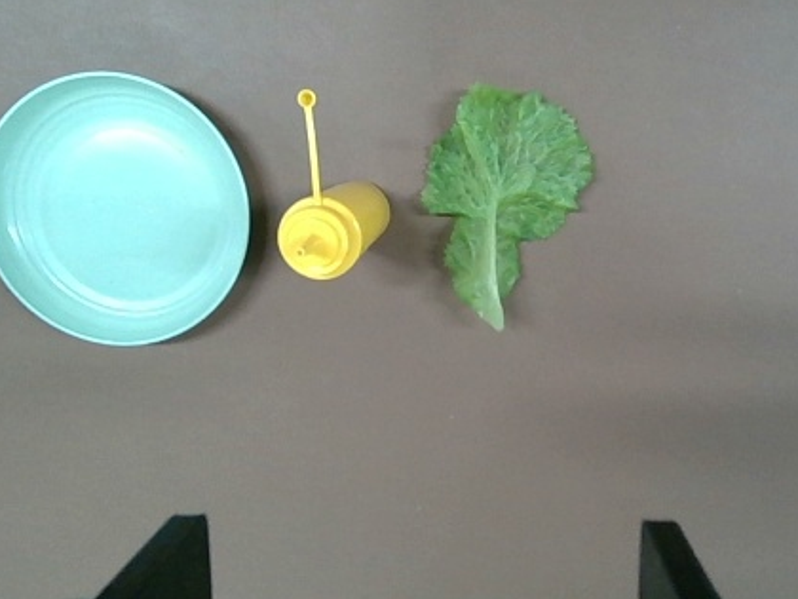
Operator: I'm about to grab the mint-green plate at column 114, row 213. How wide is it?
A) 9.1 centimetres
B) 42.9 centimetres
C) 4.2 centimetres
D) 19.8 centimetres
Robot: D)
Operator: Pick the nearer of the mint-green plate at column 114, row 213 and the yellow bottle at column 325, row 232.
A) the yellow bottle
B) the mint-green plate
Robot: A)
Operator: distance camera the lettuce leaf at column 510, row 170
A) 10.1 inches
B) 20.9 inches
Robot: B)
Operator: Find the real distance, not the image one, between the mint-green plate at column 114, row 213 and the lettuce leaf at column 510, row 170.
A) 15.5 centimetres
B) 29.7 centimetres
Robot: B)
